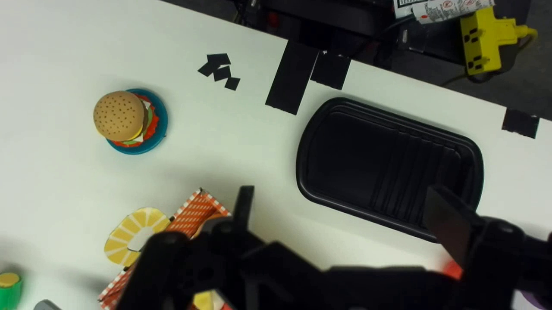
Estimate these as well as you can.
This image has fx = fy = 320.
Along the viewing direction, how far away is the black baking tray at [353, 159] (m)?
About 0.47 metres.
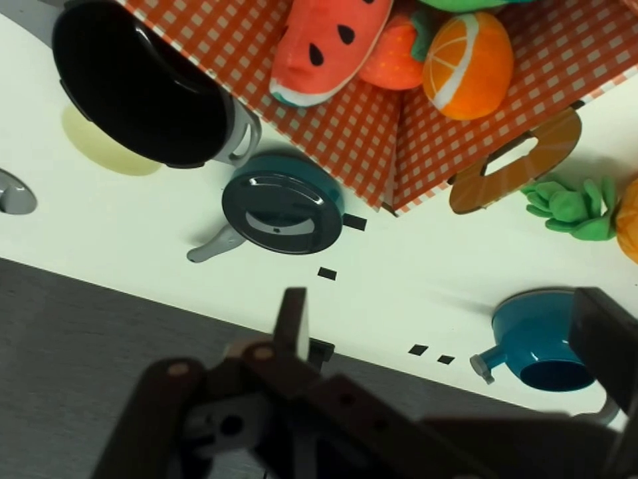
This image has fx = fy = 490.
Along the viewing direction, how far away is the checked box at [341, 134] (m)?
About 0.31 metres.
